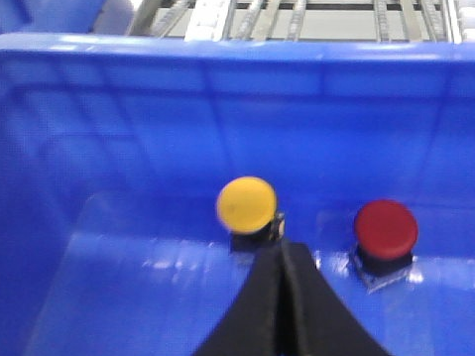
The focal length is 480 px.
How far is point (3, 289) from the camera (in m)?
0.31
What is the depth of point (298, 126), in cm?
30.7
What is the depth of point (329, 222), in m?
0.37
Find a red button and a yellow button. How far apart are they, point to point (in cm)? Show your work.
Red button: pixel (386, 225), depth ≈ 28.9 cm
Yellow button: pixel (247, 202), depth ≈ 30.2 cm
Gap across the image ≈ 8.4 cm
Depth gap = 30.2 − 28.9 = 1.3 cm
Straight-line distance = √(gap across the image² + depth gap²) = √(8.4² + 1.3²) = 8.5 cm
